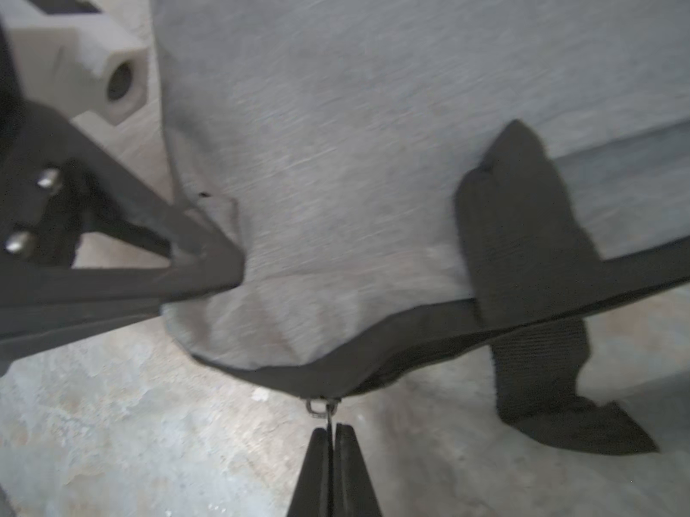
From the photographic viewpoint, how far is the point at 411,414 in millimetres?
129

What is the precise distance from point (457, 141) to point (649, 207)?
75 mm

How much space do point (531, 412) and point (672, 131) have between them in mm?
113

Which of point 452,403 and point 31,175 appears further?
point 452,403

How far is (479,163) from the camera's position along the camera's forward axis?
0.119 meters

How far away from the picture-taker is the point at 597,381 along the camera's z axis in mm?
122

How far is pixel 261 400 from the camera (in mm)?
140

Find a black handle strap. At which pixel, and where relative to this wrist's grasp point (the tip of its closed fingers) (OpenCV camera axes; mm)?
[521,216], offset (69, -68, 18)

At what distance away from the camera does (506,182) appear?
0.372ft

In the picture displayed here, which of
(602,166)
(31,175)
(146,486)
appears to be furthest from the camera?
(146,486)

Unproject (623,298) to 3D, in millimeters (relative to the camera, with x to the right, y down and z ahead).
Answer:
(109, 15, 117)

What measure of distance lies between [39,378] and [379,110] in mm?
236

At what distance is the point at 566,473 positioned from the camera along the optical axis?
11.5 centimetres

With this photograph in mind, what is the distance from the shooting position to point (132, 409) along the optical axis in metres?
0.150

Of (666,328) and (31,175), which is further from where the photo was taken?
(666,328)

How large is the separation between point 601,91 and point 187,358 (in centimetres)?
21.9

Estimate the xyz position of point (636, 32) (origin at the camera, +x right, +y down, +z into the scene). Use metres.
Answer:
(0.116, -0.084, 0.121)

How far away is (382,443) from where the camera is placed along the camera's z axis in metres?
0.127
